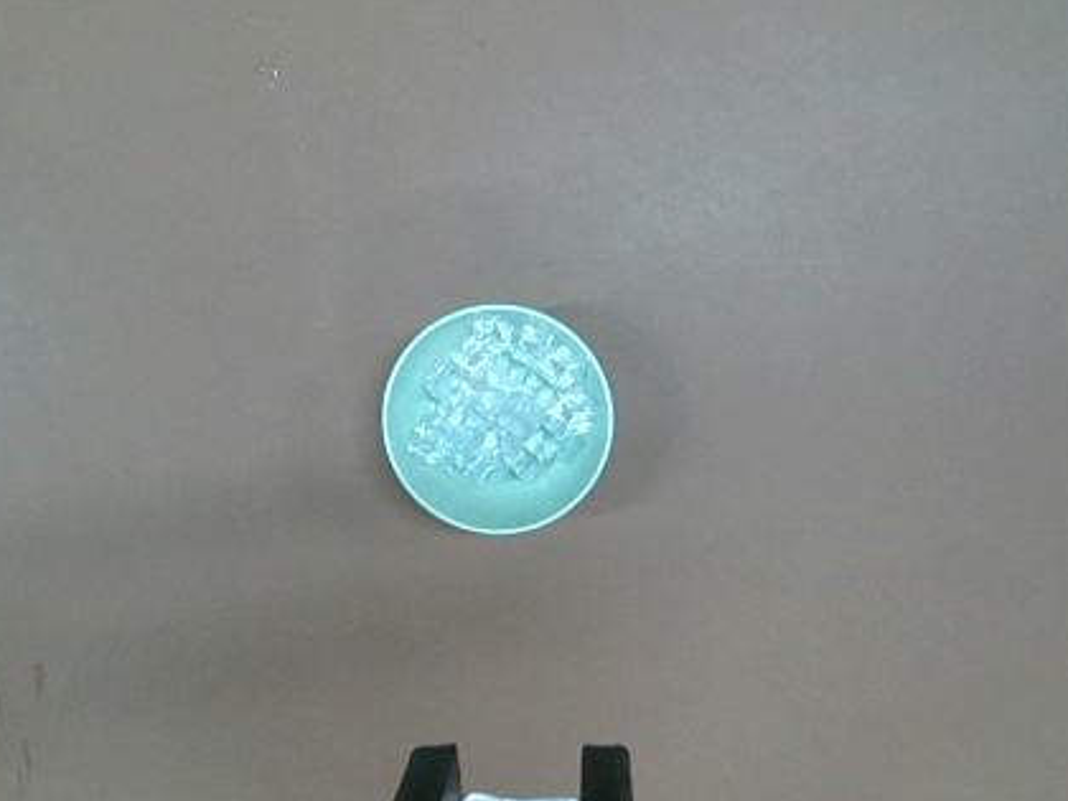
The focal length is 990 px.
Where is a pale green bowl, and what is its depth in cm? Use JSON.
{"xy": [507, 507], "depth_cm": 60.2}
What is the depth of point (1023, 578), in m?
0.643
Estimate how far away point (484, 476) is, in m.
0.606
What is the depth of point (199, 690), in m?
0.647
